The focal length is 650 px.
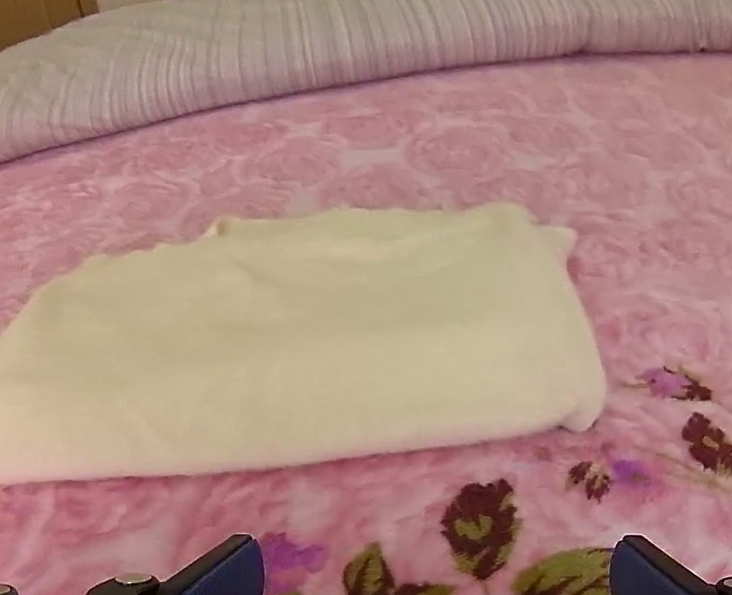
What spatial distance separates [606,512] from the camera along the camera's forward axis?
0.299 m

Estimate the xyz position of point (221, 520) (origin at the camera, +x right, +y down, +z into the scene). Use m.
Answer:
(-0.081, 0.120, 0.338)

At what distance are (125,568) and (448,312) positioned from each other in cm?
24.8

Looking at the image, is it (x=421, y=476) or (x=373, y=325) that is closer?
(x=421, y=476)

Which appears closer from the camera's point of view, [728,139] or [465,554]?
[465,554]

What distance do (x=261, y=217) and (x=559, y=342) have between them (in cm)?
39.6

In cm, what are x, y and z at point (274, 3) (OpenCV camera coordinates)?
(-17.5, -53.7, 109.8)

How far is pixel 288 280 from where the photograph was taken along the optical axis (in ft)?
1.588

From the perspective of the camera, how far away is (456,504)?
0.323 meters

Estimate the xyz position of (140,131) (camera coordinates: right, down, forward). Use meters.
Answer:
(-0.366, -0.277, 0.996)

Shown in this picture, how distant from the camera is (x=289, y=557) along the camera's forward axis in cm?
31.1

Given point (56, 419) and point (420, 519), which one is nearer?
point (420, 519)

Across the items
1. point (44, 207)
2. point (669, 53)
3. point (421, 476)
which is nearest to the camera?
point (421, 476)

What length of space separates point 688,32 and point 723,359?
0.832 m

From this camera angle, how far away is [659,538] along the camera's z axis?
0.279m

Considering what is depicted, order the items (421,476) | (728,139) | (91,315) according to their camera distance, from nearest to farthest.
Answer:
1. (421,476)
2. (91,315)
3. (728,139)

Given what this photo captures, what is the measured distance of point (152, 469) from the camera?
36.6cm

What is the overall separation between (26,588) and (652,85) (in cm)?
96.2

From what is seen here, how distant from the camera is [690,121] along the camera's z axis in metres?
0.752

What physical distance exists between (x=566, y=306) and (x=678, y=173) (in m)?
0.356

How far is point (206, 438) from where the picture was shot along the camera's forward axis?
0.373 m

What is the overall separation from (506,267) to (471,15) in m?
0.688

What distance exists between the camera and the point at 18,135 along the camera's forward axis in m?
0.990
